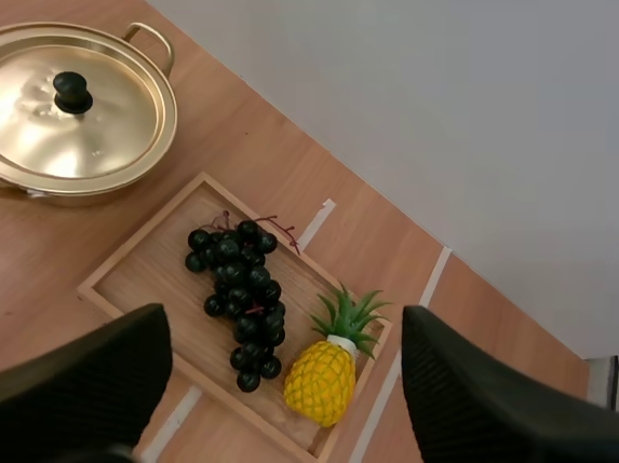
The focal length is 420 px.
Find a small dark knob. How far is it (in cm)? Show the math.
Pixel: (72, 98)
Endpoints: (64, 72), (78, 113)
Apparent span = sqrt((78 - 64)^2 + (113 - 72)^2) = 43 px
True span: about 3.3 cm
Distance = focal length * true span / apparent span = 420 * 3.3 / 43 = 32.2 cm
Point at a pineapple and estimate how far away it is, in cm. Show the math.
Pixel: (320, 382)
Endpoints: (310, 417), (354, 303)
Apparent span = sqrt((354 - 310)^2 + (417 - 303)^2) = 122 px
True span: about 10.8 cm
Distance = focal length * true span / apparent span = 420 * 10.8 / 122 = 37.2 cm
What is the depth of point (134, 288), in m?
0.374
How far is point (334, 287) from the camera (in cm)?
44.5
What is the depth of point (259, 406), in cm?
37.9
